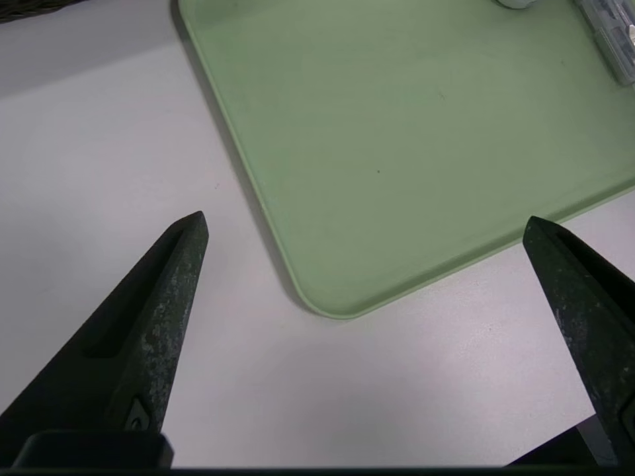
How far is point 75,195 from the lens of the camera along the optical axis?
0.282m

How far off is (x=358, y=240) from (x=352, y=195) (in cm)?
3.3

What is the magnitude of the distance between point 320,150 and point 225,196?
7.4cm

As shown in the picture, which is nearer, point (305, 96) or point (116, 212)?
point (116, 212)

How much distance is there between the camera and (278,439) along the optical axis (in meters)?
0.278

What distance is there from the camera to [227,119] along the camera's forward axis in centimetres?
29.2

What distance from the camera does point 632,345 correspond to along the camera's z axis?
0.077 meters

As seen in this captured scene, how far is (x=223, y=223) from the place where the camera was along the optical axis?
0.954 feet

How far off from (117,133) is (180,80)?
5.6 centimetres

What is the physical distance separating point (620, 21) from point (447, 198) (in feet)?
0.685

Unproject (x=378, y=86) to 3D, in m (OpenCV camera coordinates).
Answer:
(0.046, -0.112, 0.315)

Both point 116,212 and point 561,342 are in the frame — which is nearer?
point 116,212

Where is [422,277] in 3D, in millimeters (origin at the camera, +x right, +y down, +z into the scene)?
(75, 29, 301)

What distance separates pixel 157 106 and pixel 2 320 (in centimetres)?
16.7

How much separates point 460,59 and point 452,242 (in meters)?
0.142

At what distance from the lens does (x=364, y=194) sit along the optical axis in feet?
0.995

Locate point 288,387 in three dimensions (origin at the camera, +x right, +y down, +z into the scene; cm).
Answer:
(-1.9, 10.0, 28.3)

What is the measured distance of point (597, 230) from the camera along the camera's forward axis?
1.066ft

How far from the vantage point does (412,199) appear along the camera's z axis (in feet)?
1.008

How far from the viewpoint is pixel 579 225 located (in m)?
0.324
